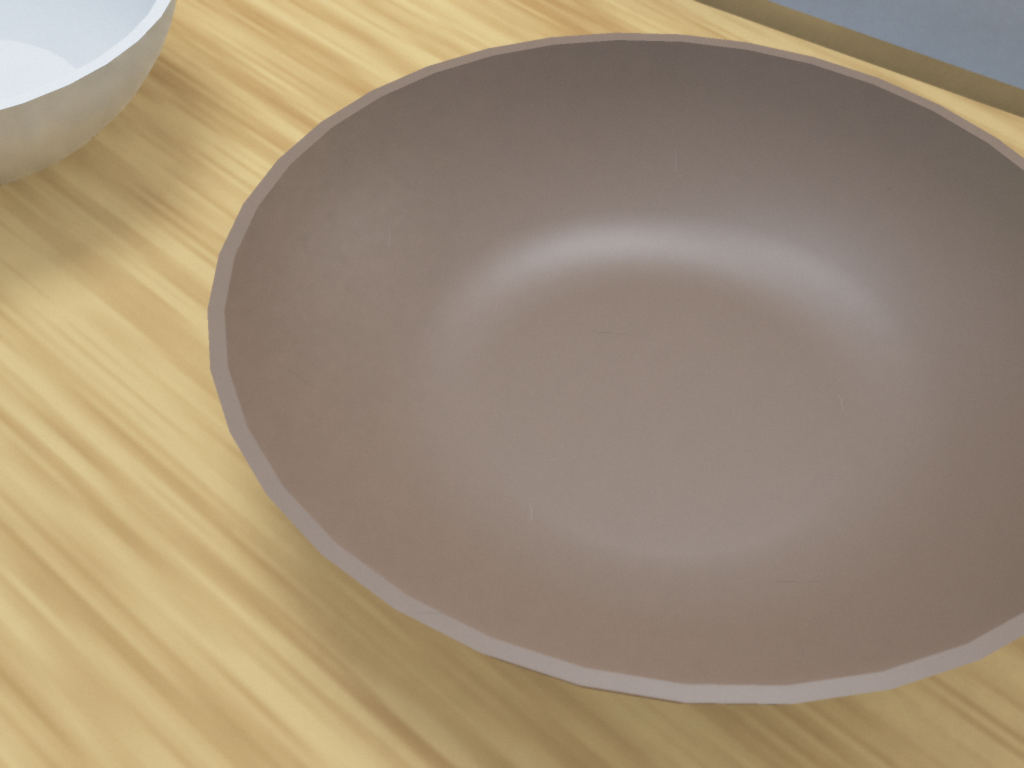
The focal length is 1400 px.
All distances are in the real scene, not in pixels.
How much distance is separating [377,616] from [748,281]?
0.115 m

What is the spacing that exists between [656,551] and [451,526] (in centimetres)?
3.7

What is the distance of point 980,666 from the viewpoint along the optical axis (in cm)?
24.5

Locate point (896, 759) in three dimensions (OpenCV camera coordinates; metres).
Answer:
(0.064, 0.062, 0.232)

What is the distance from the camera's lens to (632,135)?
31.6cm

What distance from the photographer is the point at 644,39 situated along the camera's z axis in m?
0.313

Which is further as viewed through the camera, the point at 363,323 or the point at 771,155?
the point at 771,155

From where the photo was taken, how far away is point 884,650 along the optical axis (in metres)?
0.221

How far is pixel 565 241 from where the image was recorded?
0.310m

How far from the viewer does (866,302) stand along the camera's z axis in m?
0.298

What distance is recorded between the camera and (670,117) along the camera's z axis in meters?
0.317

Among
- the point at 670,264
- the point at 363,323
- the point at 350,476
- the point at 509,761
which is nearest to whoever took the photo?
the point at 509,761

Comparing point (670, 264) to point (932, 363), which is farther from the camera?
point (670, 264)

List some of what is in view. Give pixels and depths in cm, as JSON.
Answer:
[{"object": "bowl", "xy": [647, 365], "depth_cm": 28.7}]

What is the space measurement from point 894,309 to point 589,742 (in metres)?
0.119

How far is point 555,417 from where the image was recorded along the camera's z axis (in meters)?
0.277

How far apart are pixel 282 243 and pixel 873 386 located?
122 millimetres

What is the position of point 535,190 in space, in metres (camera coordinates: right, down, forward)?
(0.005, -0.043, 0.311)
